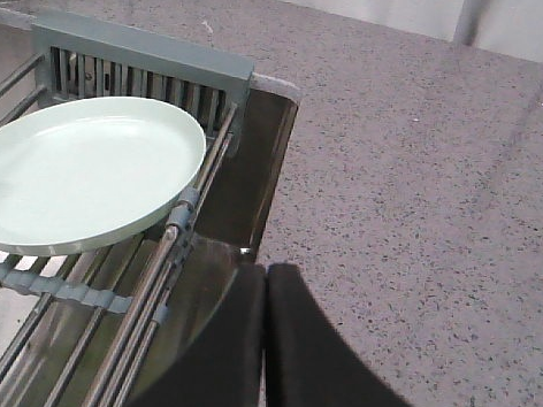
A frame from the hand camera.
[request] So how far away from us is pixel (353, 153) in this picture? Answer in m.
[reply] ~0.430 m.
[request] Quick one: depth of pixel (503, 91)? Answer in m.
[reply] ~0.553 m.
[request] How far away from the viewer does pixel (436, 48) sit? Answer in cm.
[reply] ~60.2 cm.
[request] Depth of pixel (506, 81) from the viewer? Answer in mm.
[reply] ~571 mm.
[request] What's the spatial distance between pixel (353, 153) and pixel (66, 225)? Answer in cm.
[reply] ~21.2 cm.
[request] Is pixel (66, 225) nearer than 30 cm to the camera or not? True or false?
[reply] False.
